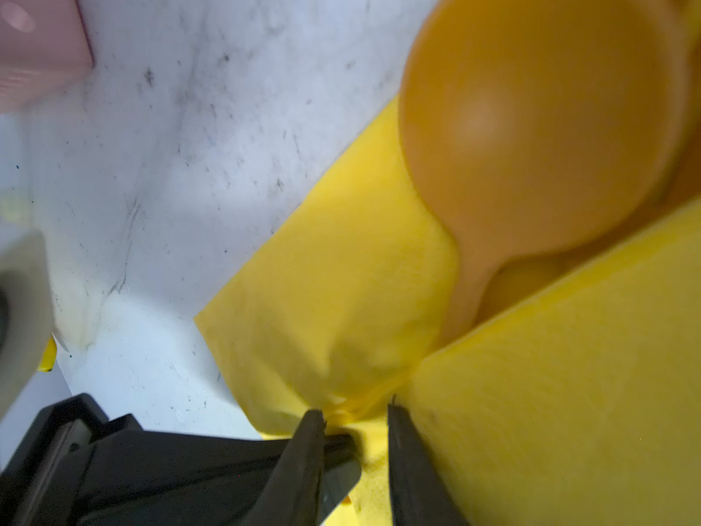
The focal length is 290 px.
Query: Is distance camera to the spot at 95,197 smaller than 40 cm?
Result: yep
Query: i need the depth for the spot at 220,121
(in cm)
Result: Maybe 9.9 cm.
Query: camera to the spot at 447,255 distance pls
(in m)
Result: Approximately 0.070 m.
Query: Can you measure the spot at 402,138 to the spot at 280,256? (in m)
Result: Straight line: 0.058 m.
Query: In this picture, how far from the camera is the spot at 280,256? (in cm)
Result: About 10.3 cm from the camera.
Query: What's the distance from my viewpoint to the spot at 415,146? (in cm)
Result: Estimated at 6.3 cm.
